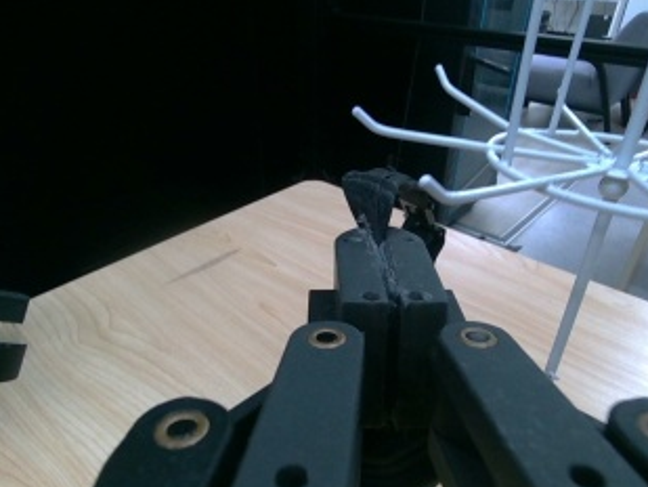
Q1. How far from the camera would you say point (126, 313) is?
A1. 40.8 cm

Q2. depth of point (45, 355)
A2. 36.4 cm

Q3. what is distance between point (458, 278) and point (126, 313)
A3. 31.4 cm

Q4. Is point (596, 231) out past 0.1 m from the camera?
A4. Yes

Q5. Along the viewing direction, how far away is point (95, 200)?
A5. 112.3 cm

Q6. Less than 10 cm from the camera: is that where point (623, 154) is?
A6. No

